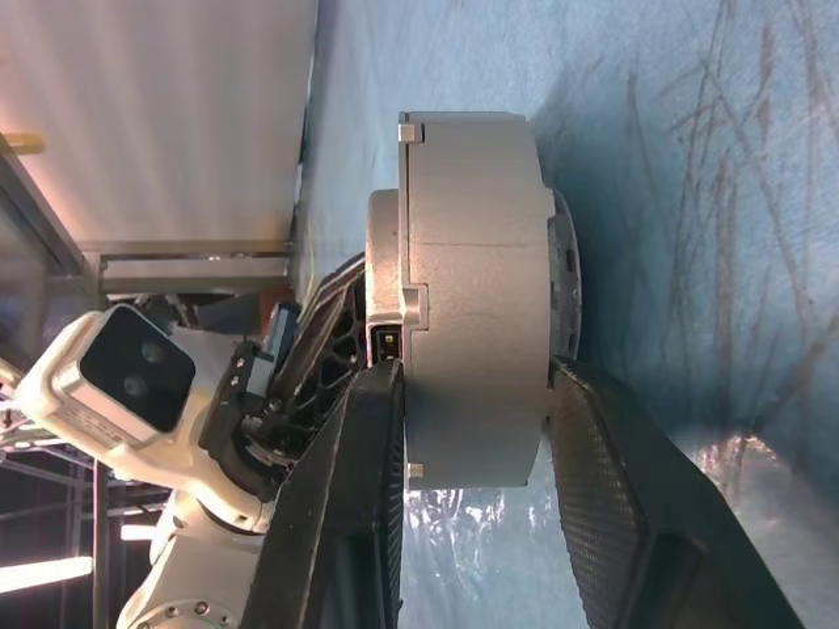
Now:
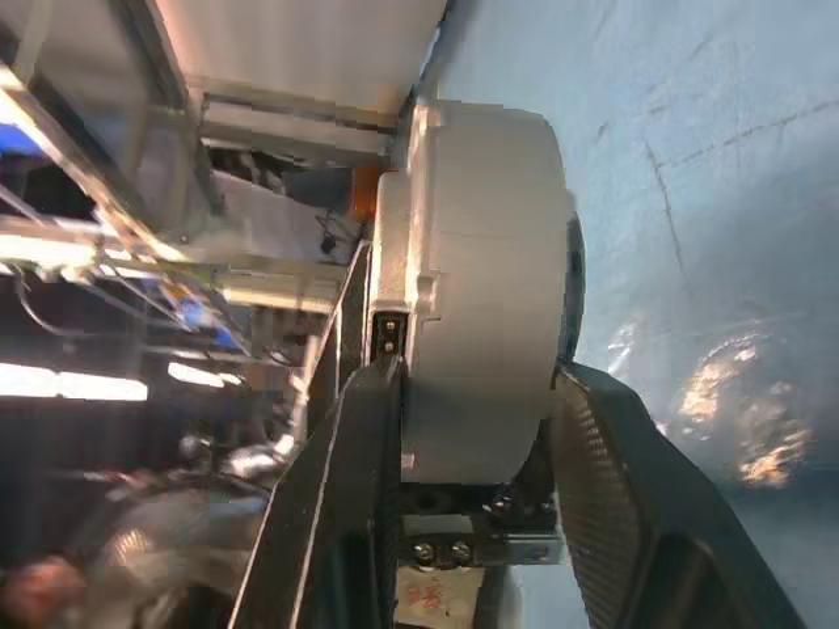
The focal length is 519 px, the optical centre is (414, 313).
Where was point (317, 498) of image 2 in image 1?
on the gripper
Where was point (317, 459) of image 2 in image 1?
on the gripper
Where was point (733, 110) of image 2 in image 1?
hidden
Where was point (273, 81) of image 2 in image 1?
[166, 232]
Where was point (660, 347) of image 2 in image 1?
hidden
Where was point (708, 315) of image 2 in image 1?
hidden
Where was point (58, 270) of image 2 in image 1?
out of view
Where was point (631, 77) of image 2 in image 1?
hidden
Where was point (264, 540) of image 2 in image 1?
on the gripper
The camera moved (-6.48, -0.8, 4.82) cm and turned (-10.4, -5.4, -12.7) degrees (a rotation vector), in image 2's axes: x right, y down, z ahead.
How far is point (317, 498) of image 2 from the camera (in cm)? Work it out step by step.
Same point in image 1: it moves with the camera, so can't triangulate
Estimated depth ~ 6.5 cm
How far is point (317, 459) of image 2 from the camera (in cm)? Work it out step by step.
Same point in image 1: it moves with the camera, so can't triangulate
Estimated depth ~ 7.0 cm
